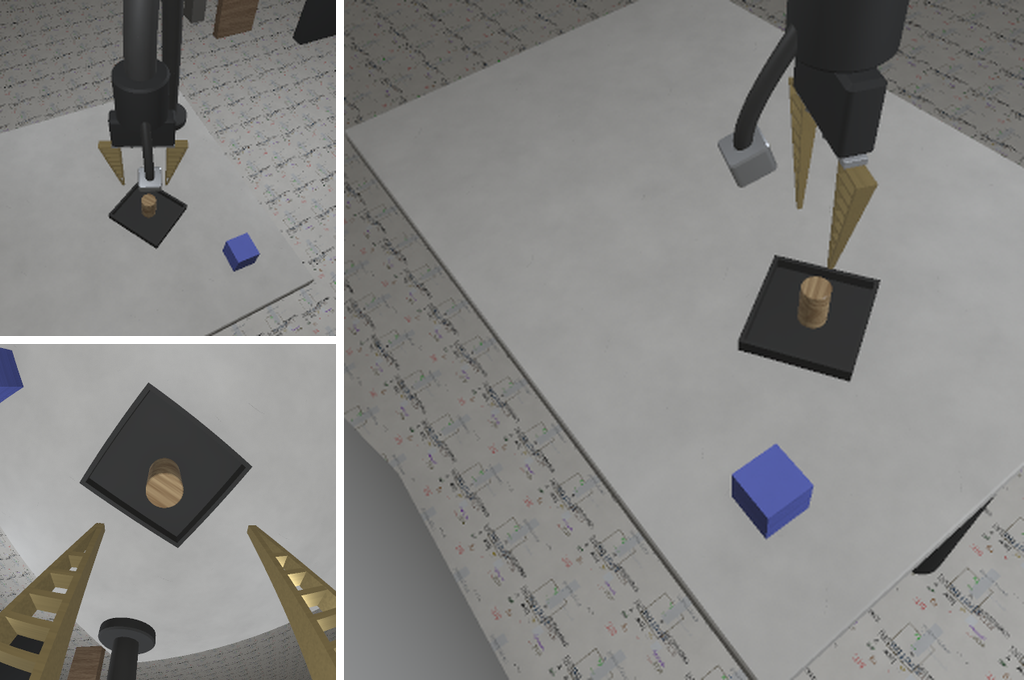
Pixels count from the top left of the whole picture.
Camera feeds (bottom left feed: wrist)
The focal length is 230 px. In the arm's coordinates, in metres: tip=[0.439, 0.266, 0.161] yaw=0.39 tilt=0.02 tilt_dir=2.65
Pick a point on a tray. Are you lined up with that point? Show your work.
Tray: pixel (171, 442)
Going straight down, the gripper lands at: (173, 483)
Gap right in the image: about 0.000 m
Gap up in the image: about 0.023 m
Image right, in the arm's axes = (cos(yaw), sin(yaw)) = (cos(0.39), sin(0.39)) = (0.925, 0.380)
Image up, in the arm's axes = (-sin(yaw), cos(yaw)) = (-0.380, 0.925)
Move = gap right * image right + gap up * image up = 0.000 * (0.925, 0.380) + 0.023 * (-0.380, 0.925) = (-0.009, 0.021) m
Goal = tip + move = (0.439, 0.266) + (-0.009, 0.021) = (0.430, 0.287) m
Distance to move = sqrt((-0.009)^2 + 0.021^2) = 0.023 m
Lined up (within 0.02 m)? 0.023 >= 0.02, so no
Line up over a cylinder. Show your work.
Cylinder: pixel (164, 483)
Going straight down, the gripper lands at: (173, 483)
Gap right in the image: about -0.006 m
Gap up in the image: about 0.000 m
Image right, in the arm's axes = (cos(yaw), sin(yaw)) = (cos(0.39), sin(0.39)) = (0.925, 0.380)
Image up, in the arm's axes = (-sin(yaw), cos(yaw)) = (-0.380, 0.925)
Move = gap right * image right + gap up * image up = -0.006 * (0.925, 0.380) + 0.000 * (-0.380, 0.925) = (-0.006, -0.002) m
Goal = tip + move = (0.439, 0.266) + (-0.006, -0.002) = (0.433, 0.264) m
Distance to move = sqrt((-0.006)^2 + (-0.002)^2) = 0.006 m
Lined up to begin with (within 0.02 m)? 0.006 < 0.02, so yes
